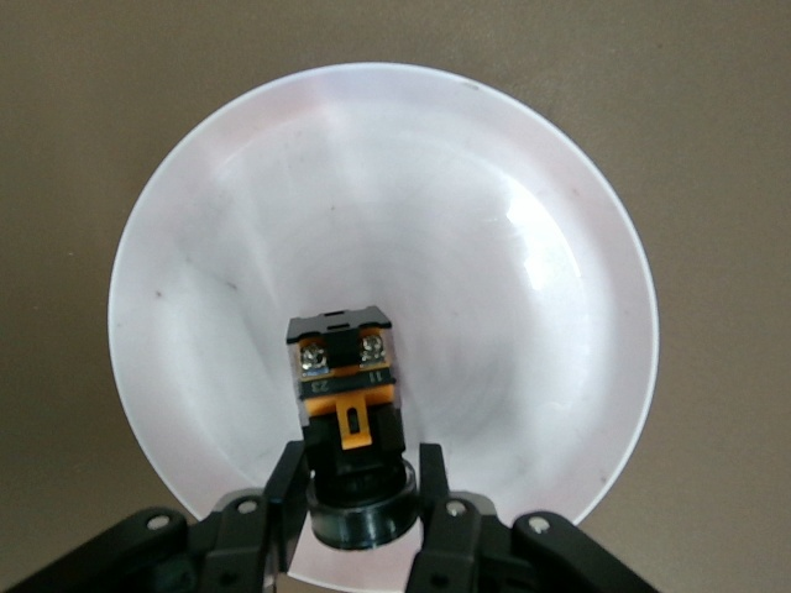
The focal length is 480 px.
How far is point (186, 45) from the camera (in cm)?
16.3
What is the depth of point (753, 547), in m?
0.182
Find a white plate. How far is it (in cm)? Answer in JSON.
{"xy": [399, 188], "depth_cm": 16.3}
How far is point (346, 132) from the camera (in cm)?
15.9
